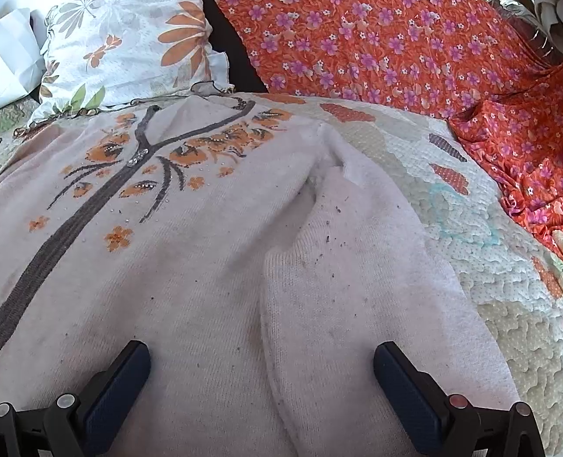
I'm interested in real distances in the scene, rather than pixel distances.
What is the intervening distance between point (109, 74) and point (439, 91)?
2.097ft

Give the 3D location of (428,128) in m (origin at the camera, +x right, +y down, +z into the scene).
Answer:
(0.287, -0.204, 0.443)

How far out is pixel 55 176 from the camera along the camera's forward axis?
197mm

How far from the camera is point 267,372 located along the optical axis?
0.304 feet

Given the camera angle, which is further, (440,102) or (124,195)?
(440,102)

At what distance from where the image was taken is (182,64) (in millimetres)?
372

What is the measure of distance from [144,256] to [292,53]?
48.4 centimetres

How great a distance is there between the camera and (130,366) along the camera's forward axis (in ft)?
0.245

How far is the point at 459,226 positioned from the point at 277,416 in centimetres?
22.4

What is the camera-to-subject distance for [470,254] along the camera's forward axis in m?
0.184

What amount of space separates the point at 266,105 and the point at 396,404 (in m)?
0.377

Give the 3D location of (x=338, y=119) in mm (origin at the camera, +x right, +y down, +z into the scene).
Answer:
(79, -153, 346)

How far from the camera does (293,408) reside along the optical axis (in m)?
0.081

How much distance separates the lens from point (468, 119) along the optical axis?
0.430 metres

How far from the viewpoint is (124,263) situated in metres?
0.124

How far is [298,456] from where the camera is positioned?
0.069 meters

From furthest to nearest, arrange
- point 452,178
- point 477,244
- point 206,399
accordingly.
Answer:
point 452,178
point 477,244
point 206,399

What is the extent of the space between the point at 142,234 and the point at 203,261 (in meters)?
0.045

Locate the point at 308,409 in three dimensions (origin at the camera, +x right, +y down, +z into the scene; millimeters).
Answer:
(11, 66, 82)

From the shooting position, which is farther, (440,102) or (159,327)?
(440,102)

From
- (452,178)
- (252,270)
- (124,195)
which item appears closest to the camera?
(252,270)

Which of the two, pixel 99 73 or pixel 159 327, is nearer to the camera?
pixel 159 327
